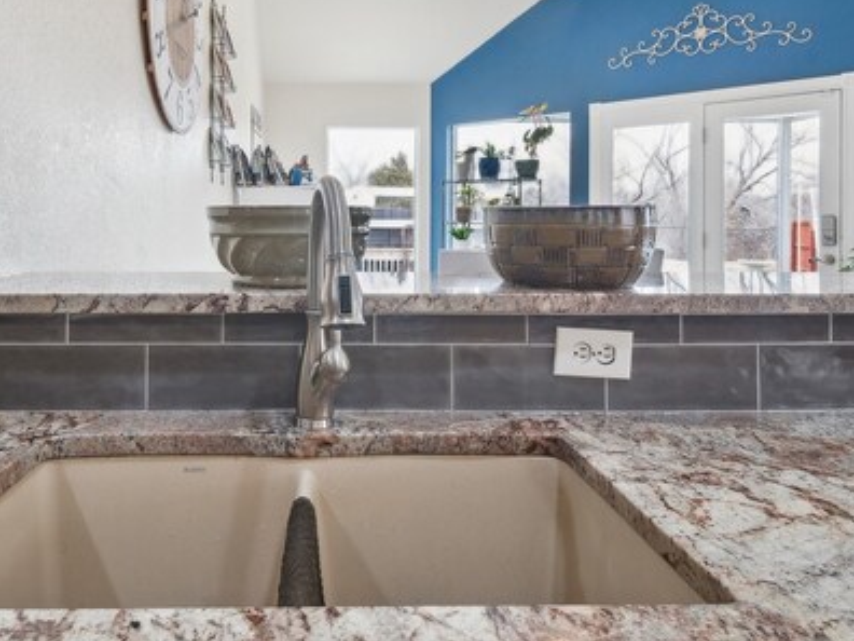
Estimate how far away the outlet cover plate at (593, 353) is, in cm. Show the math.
Opposite edges: (554, 350), (632, 355)
Real size ≈ 11.4 cm
Size in the image = sqrt((632 - 554)^2 + (355 - 350)^2) = 78 px
Focal length ≈ 680 px
Depth = focal length * real size / size in the image = 680 * 11.4 / 78 = 99.4 cm
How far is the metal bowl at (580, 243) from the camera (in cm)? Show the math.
Opposite edges: (486, 247), (653, 247)
Real size ≈ 24.9 cm
Size in the image = 653 - 486 = 167 px
Depth = focal length * real size / size in the image = 680 * 24.9 / 167 = 101.4 cm
